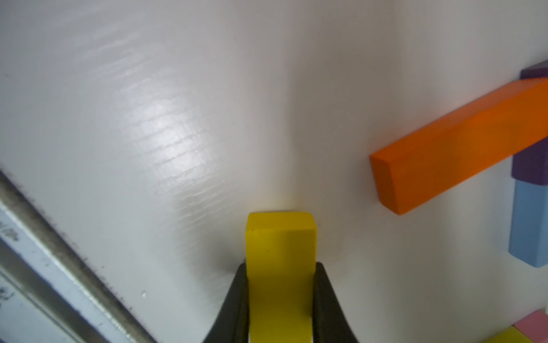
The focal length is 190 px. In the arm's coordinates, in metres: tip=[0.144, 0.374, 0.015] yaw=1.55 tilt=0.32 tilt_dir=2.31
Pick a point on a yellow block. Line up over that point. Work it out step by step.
Yellow block: pixel (280, 252)
Going straight down, the gripper lands at: (276, 279)
Error right in the image ≈ -0.001 m
Error up in the image ≈ 0.022 m
Image right, in the arm's axes = (cos(yaw), sin(yaw)) = (cos(1.55), sin(1.55)) = (0.021, 1.000)
Image up, in the arm's axes = (-sin(yaw), cos(yaw)) = (-1.000, 0.021)
Move = error right × image right + error up × image up = -0.001 × (0.021, 1.000) + 0.022 × (-1.000, 0.021) = (-0.022, -0.001) m
New position = tip + move = (0.144, 0.374) + (-0.022, -0.001) = (0.122, 0.373) m
Length of the move = √((-0.022)² + (-0.001)²) = 0.022 m
Lined up before moving (within 0.02 m)? 0.022 ≥ 0.02, so no
